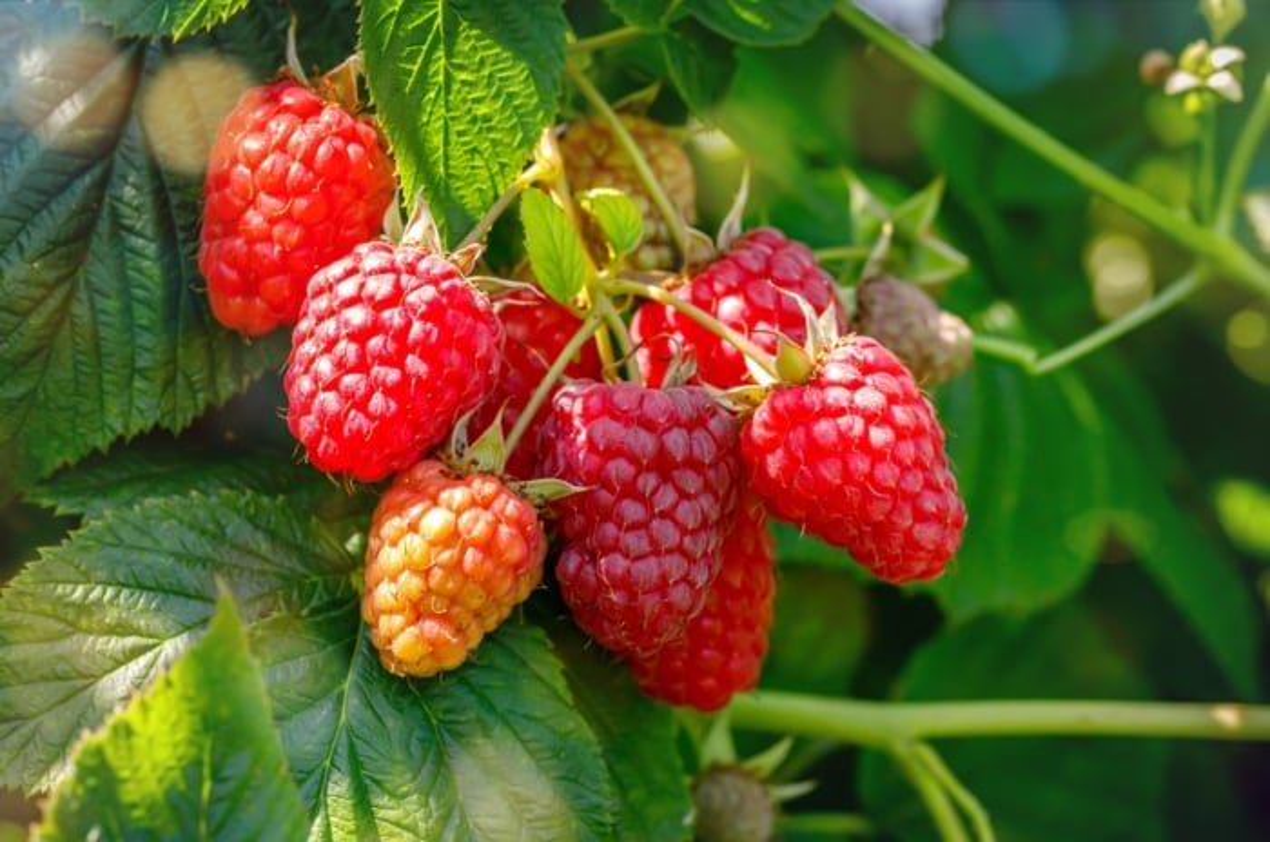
The width of the cluster of raspberries is 7.7 centimetres.
From where the picture was taken, the raspberry at column 641, row 505 is about 25.5 centimetres away.
The real-world width of the raspberry at column 641, row 505 is close to 1.7 centimetres.
Seen from the camera, the cluster of raspberries lies at a depth of 25.6 centimetres.
